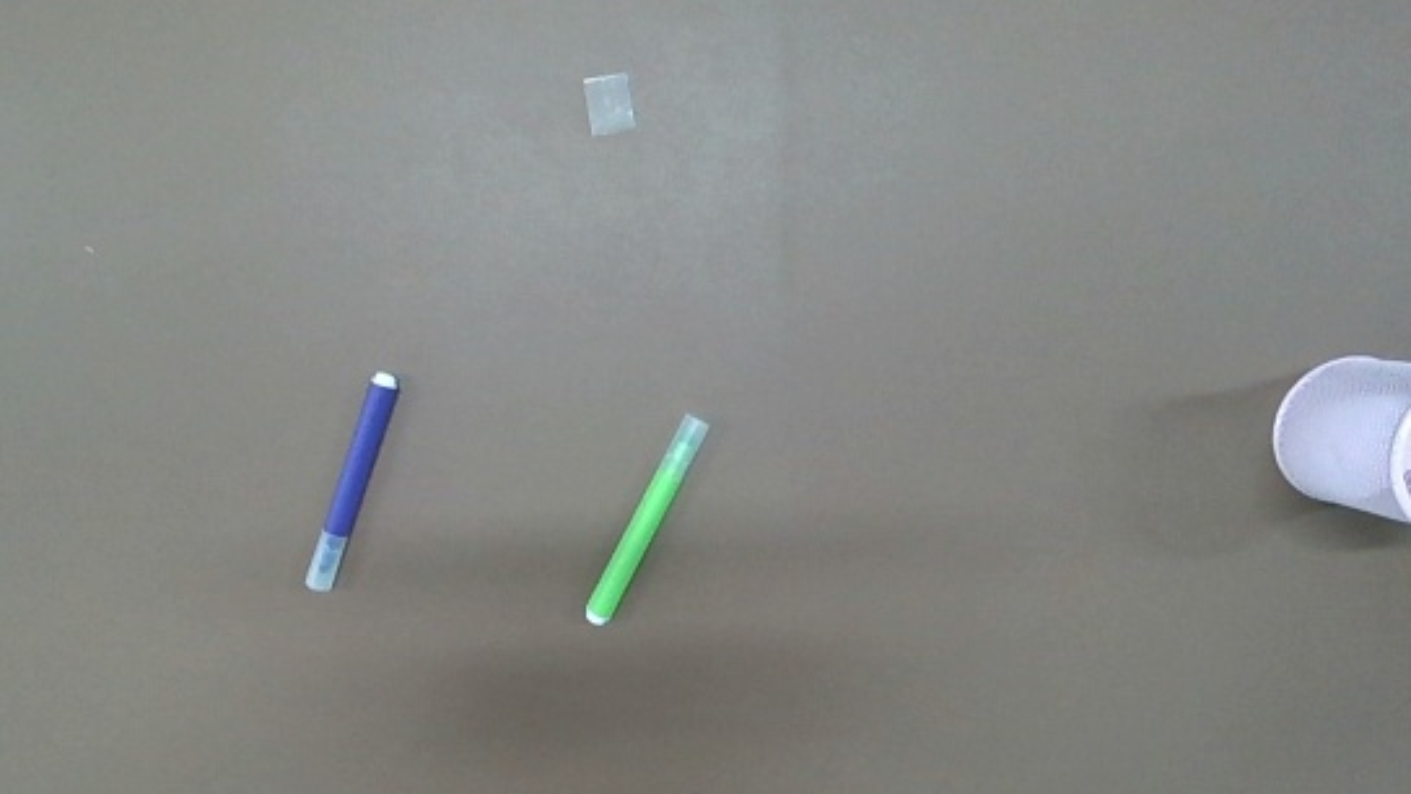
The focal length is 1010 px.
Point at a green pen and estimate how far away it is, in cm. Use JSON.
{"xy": [647, 522], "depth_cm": 56.7}
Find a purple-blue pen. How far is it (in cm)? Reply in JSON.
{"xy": [351, 483], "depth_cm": 57.4}
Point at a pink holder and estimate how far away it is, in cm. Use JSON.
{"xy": [1352, 439], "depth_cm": 50.5}
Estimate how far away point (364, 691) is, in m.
0.601
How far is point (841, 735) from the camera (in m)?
0.594
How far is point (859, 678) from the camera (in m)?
0.588
